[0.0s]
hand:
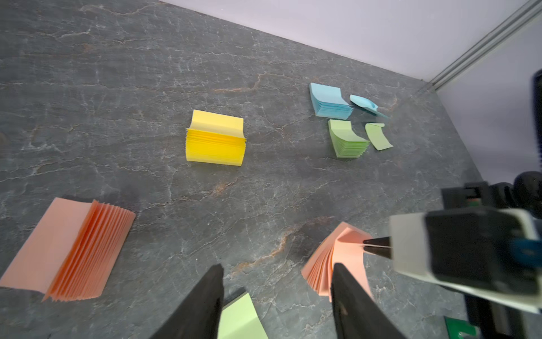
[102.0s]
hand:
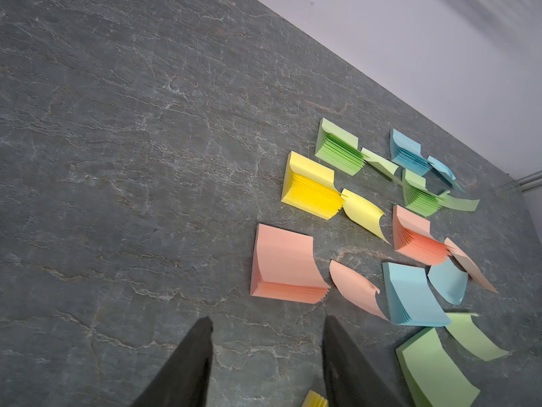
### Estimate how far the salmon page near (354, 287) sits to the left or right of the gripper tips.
right by 12.1 centimeters

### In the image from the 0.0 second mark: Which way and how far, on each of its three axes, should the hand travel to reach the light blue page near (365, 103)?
right by 21.4 centimeters, up by 1.0 centimeters, forward by 39.6 centimeters

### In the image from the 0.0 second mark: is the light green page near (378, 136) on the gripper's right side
yes

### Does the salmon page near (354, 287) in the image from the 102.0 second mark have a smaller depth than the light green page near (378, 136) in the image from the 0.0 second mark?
yes

